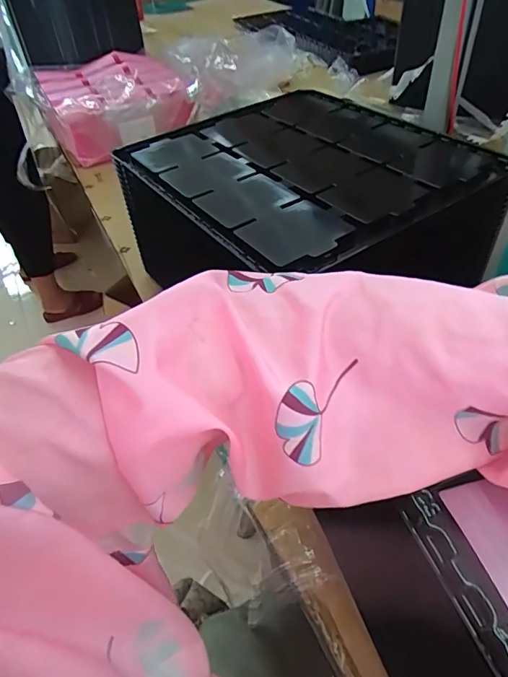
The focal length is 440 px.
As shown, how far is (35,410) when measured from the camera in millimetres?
173

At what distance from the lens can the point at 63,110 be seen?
3.012ft

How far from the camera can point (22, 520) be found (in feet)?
0.527

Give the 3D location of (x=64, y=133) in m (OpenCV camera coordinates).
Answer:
(-0.415, -0.450, 0.968)

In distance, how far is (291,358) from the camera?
214 mm

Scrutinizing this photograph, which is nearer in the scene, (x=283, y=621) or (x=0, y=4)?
(x=283, y=621)

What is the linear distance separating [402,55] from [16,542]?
4.240 ft

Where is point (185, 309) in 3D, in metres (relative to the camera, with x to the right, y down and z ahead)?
(-0.031, -0.013, 0.198)

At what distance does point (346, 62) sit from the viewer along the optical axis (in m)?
1.361

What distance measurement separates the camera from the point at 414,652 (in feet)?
1.149

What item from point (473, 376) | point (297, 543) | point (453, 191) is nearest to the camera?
point (473, 376)

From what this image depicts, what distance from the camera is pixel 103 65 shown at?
44.30 inches

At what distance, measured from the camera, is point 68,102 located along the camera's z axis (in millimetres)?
951

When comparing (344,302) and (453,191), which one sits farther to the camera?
(453,191)

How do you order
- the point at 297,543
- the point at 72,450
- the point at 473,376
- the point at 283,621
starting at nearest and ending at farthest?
1. the point at 72,450
2. the point at 473,376
3. the point at 297,543
4. the point at 283,621

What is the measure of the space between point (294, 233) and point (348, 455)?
0.929 feet

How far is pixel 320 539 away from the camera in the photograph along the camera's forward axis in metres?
0.420

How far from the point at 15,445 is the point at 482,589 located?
0.685ft

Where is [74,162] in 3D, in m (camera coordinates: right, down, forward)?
(-0.413, -0.404, 1.017)

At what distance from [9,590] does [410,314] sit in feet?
0.649

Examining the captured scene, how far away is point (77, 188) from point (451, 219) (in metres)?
1.711

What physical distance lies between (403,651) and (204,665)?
195 millimetres

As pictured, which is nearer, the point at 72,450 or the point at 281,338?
the point at 72,450
